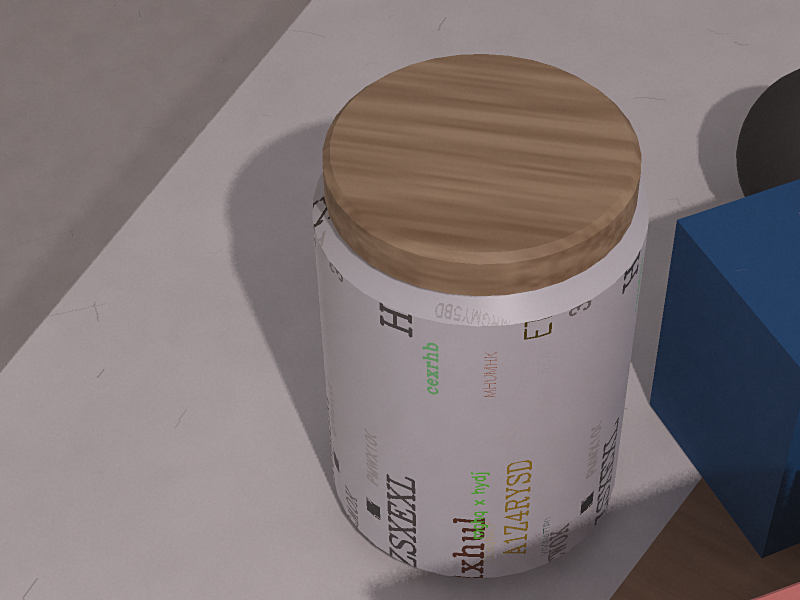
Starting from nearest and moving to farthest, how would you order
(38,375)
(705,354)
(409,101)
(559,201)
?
(559,201) → (409,101) → (705,354) → (38,375)

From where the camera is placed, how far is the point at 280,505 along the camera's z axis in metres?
0.493

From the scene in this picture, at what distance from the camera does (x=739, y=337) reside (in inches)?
17.51

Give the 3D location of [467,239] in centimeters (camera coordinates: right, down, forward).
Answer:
(1.6, -1.5, 38.0)

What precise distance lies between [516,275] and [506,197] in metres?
0.022

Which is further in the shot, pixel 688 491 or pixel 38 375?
pixel 38 375

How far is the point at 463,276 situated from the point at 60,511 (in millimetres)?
182

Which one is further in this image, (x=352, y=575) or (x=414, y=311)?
(x=352, y=575)

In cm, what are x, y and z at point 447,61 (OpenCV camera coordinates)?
(1.3, -6.5, 42.9)

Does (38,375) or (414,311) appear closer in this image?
(414,311)

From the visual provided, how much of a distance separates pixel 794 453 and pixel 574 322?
0.089 metres

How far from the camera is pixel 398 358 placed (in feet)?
1.328

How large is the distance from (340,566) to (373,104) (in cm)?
14.7

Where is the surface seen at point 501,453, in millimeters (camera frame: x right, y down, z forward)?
(27, 42, 424)

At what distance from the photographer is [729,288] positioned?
441 millimetres

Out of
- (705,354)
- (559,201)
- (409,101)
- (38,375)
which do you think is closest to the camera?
(559,201)

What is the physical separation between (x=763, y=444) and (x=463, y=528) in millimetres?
90

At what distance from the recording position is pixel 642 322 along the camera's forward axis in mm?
546

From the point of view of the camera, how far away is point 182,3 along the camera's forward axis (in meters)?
2.041

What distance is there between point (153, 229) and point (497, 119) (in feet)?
0.686

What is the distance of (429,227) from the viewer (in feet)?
1.257

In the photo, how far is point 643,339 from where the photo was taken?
1.772 ft

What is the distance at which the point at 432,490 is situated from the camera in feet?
1.440
